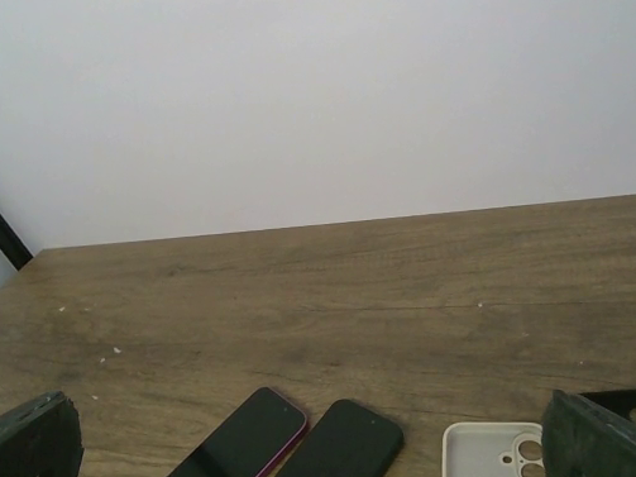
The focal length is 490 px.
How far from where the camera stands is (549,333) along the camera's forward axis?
1.402 ft

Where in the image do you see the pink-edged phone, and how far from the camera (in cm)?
(228, 466), 40.3 cm

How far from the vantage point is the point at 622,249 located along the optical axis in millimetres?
480

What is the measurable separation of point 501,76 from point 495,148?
82 millimetres

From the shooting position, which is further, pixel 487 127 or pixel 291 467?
pixel 487 127

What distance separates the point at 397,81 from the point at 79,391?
499 millimetres

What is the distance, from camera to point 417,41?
1.668 ft

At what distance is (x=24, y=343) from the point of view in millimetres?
673

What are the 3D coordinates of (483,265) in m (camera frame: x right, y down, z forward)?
(0.174, 0.028, 0.523)

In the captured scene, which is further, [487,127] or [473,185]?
[473,185]

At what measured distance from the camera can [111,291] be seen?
71.6 centimetres

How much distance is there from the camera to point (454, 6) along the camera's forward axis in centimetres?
48.0

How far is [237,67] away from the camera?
0.581 meters

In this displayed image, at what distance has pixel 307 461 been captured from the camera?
1.273ft

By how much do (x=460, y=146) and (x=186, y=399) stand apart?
40.6 cm

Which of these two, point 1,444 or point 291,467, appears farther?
point 291,467

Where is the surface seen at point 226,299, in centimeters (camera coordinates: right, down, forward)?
(-11.4, 7.6, 61.5)

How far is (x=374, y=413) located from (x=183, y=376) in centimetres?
22.4
